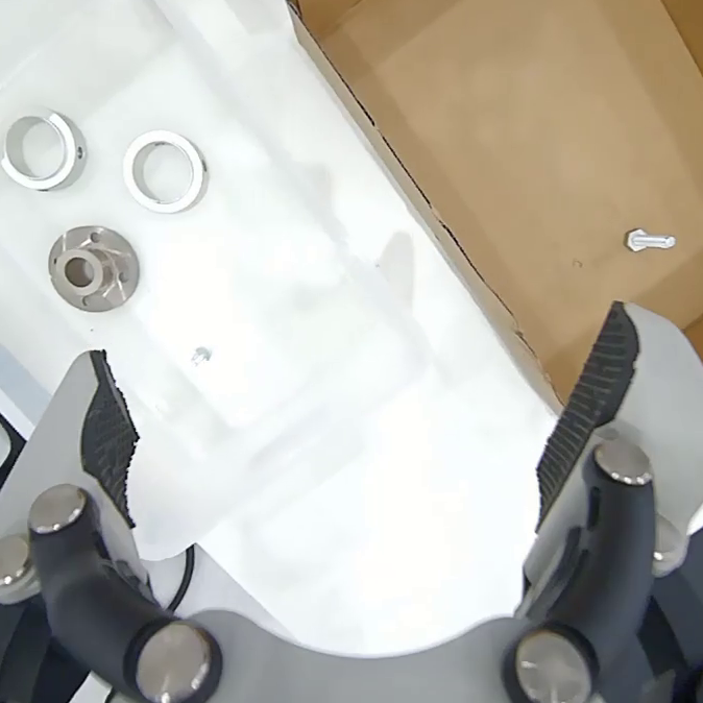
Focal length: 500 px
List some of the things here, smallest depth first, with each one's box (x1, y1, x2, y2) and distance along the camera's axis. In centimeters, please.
- silver bolt: [653, 514, 688, 577], 7.4 cm
- silver bolt: [28, 484, 88, 534], 7.9 cm
- silver bolt: [593, 436, 652, 486], 8.0 cm
- silver metal ring: [1, 111, 86, 191], 30.0 cm
- silver metal ring: [123, 130, 207, 214], 30.2 cm
- metal flanged hub: [48, 226, 140, 313], 30.6 cm

